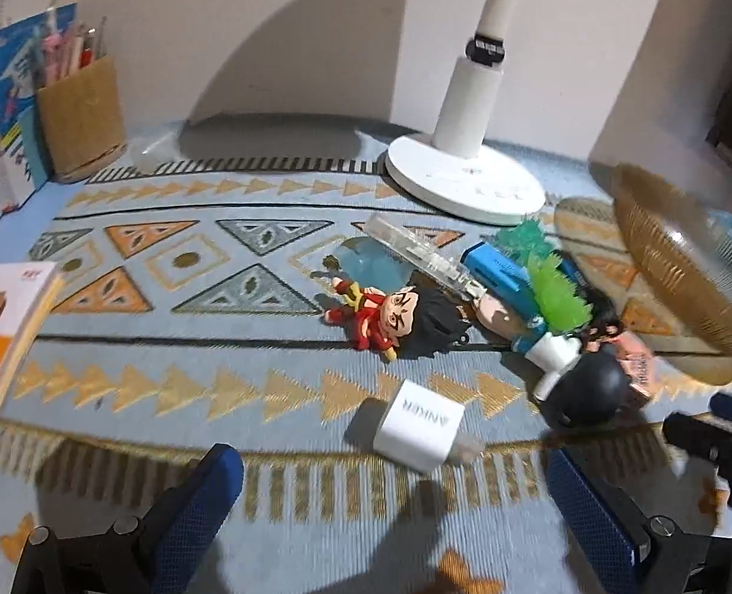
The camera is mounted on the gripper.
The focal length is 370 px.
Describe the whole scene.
A table is covered with a patterned cloth of triangles and stripes, with a white charger and a pile of small toys and trinkets on it. A white round-based stand, a cup of pens and a see-through amber bowl sit around the edges. Two dark blue gripper fingers reach in from the bottom.
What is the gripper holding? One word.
Nothing
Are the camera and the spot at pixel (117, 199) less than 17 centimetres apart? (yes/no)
No.
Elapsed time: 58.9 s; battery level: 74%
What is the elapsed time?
The elapsed time is 58.9 s.
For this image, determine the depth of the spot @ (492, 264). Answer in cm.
21.2 centimetres.
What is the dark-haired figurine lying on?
The patterned cloth
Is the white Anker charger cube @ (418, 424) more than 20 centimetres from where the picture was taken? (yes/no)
No.
